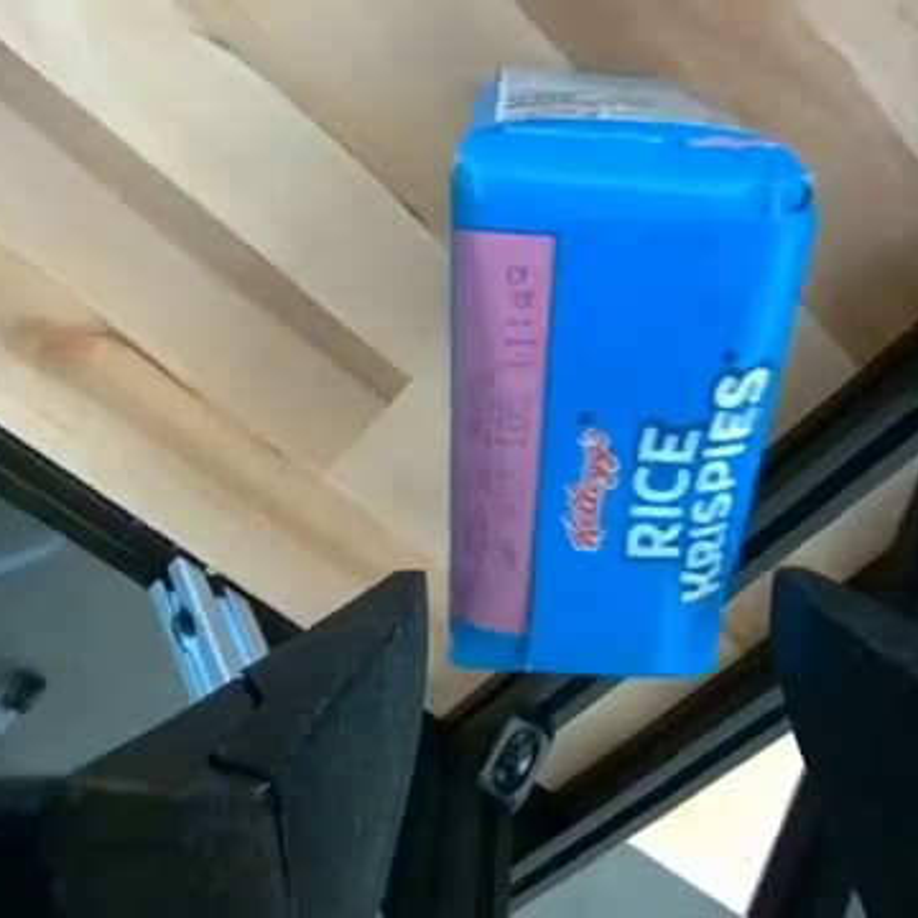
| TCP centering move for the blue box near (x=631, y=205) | Right: 0 millimeters; up: 50 millimeters |
